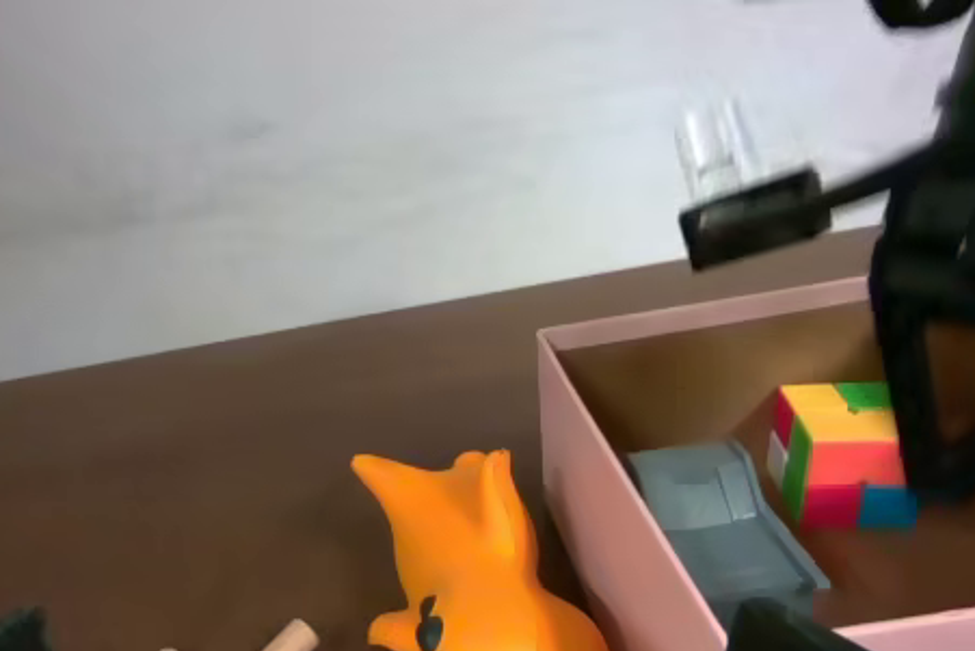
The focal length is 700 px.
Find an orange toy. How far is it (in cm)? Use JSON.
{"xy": [506, 647], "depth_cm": 22.3}
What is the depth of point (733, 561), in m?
0.316
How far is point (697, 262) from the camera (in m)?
0.244
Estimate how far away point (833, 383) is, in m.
0.365
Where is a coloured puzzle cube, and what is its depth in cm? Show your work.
Position in the image: (833, 442)
Edges: (842, 383), (842, 526)
Apparent span = 526 - 383 = 143 px
Real span ~ 6.8 cm
Depth = focal length * real span / apparent span = 700 * 6.8 / 143 = 33.3 cm
